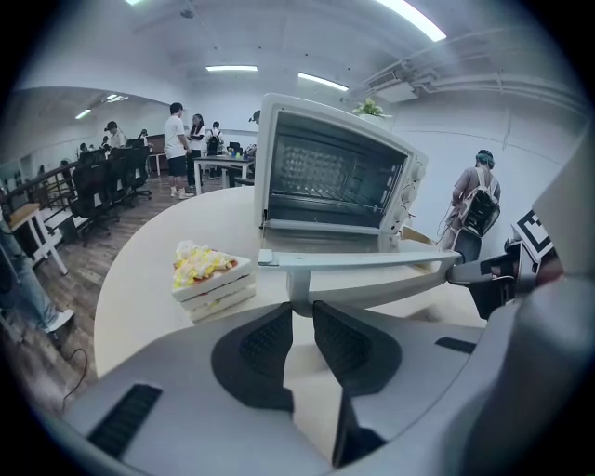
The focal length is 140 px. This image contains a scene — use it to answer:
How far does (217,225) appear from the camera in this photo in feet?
1.02

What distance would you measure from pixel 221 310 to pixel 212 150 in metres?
4.38

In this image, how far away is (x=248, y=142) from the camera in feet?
11.64

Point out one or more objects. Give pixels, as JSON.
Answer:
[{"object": "pale grey bar handle", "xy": [372, 263]}]

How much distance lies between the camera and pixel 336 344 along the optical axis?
0.08m

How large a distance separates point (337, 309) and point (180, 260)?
154mm

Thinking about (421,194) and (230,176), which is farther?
(421,194)

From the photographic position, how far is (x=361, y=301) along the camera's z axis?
0.402 ft

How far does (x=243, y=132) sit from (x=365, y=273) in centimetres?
468.5

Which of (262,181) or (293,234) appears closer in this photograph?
(262,181)

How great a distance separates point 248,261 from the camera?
0.479ft

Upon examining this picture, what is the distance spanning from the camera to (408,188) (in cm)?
30.1

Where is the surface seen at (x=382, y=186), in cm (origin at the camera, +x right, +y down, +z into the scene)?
(23.8, -13.9, 35.6)

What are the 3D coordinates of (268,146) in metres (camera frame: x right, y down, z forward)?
(-0.053, -0.151, 0.213)

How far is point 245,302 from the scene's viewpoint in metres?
0.17

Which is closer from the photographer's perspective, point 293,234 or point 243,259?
point 243,259

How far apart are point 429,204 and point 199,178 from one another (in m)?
3.63

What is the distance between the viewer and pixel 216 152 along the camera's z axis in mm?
3139
